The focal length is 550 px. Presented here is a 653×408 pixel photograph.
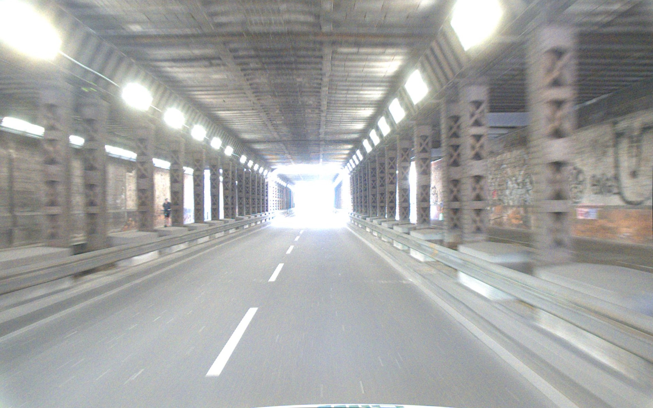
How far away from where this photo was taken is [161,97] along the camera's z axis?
15.9 metres

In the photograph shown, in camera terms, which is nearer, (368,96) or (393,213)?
(368,96)

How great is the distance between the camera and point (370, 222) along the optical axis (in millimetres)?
25732

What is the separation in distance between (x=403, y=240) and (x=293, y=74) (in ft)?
17.8

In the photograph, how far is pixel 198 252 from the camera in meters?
17.4

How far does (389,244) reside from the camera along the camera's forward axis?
60.6 feet

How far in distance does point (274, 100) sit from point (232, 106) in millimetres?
1753

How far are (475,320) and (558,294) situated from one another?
1.86m

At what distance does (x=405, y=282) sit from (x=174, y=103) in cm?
996

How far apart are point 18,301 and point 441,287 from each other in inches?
256

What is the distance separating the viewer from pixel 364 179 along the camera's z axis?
3428 cm

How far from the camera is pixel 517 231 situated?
22.2 metres

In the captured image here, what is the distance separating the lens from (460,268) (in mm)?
9260

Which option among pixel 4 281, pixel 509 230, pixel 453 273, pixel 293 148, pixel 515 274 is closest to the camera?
pixel 515 274

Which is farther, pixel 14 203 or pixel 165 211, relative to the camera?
pixel 165 211

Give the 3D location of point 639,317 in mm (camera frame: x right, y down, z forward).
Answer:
(2306, 836, 4116)

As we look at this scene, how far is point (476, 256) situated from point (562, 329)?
3007mm

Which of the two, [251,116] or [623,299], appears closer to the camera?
[623,299]

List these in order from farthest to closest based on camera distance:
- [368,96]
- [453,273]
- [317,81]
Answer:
[368,96]
[317,81]
[453,273]

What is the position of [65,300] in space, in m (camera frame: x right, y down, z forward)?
(-4.07, 1.45, 8.39)

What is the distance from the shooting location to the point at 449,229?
11.9 metres

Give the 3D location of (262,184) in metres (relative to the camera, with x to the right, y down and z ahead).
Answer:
(-6.07, -1.32, 48.06)

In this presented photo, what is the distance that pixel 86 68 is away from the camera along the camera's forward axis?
11.2m
